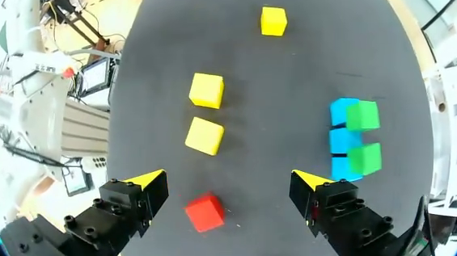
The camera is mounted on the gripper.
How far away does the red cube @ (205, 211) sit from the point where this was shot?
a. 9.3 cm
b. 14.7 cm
b. 14.7 cm
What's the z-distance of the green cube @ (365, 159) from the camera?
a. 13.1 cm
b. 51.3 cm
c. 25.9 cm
a. 13.1 cm
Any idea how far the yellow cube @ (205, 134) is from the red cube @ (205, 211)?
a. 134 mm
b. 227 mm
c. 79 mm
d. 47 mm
c. 79 mm
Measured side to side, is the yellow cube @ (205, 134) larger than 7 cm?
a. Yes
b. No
b. No
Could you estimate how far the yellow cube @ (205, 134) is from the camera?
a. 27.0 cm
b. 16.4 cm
b. 16.4 cm
